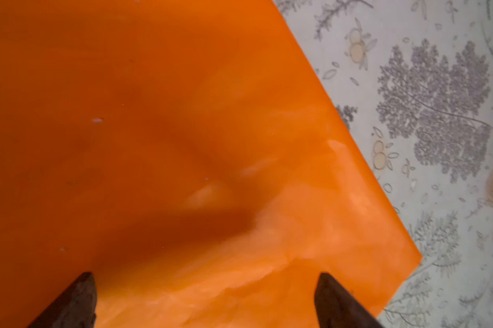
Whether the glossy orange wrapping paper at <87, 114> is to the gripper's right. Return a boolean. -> false
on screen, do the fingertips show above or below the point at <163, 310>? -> above
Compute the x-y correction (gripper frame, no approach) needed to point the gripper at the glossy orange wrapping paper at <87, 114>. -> left by 4.0cm; up by 5.2cm
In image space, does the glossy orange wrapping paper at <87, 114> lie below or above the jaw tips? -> above
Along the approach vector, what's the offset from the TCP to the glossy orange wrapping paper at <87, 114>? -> ~2.4cm
